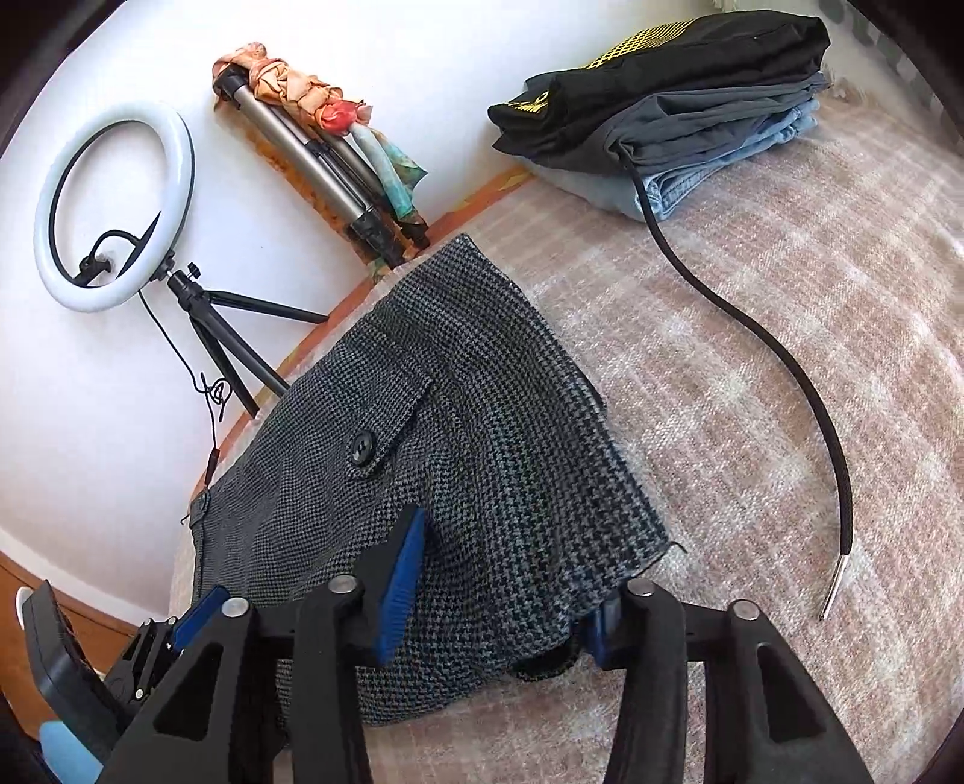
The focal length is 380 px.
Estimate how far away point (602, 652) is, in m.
0.064
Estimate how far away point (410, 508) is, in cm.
11.4
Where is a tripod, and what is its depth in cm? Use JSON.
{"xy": [215, 333], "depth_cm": 30.4}
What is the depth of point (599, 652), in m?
0.065
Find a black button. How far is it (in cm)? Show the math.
Position in the image: (363, 447)
Opposite edges: (358, 466), (367, 430)
Span in the image = sqrt((367 - 358)**2 + (466 - 430)**2) = 37 px
Physical span ~ 1.8 cm
Depth = focal length * physical span / span in the image = 380 * 1.8 / 37 = 18.5 cm
